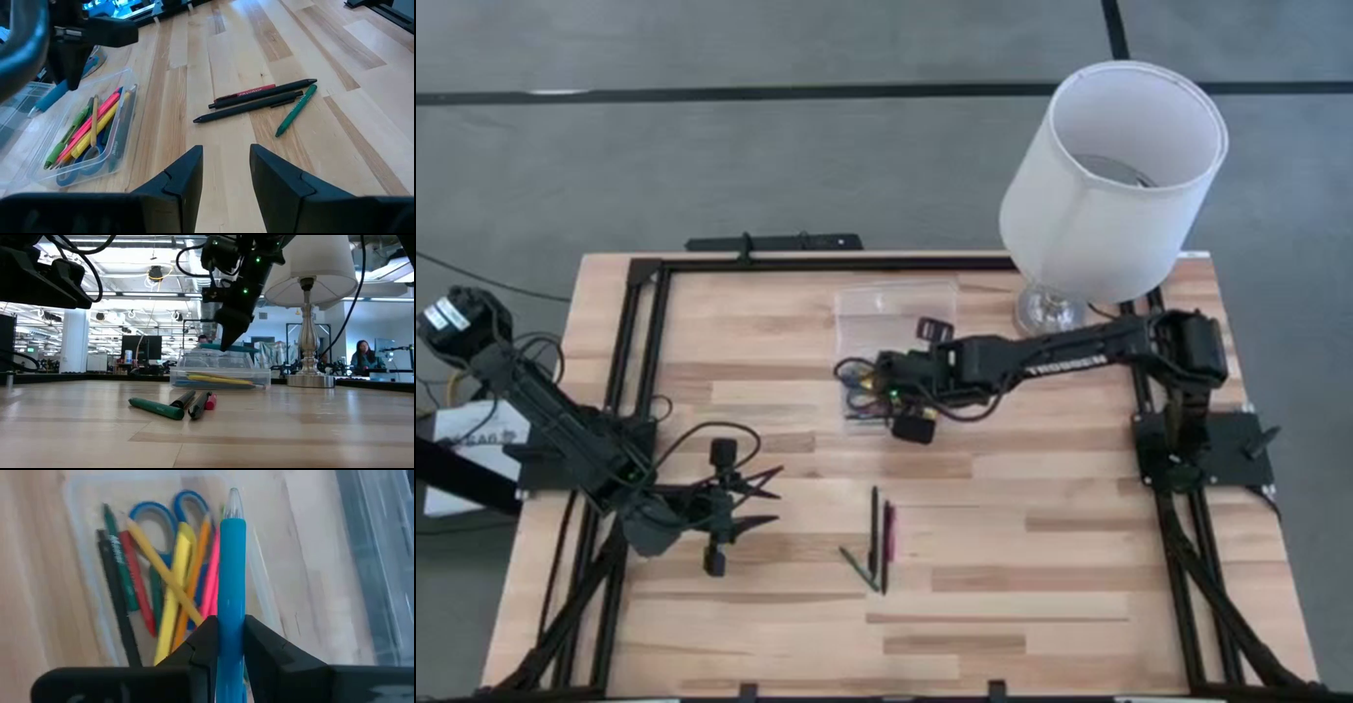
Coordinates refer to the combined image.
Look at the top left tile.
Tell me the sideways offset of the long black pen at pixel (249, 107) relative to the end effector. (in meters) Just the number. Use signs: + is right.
0.042

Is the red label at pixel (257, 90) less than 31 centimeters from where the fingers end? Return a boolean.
true

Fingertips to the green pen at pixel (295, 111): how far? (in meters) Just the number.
0.166

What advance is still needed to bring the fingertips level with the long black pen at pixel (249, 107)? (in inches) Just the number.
6.4

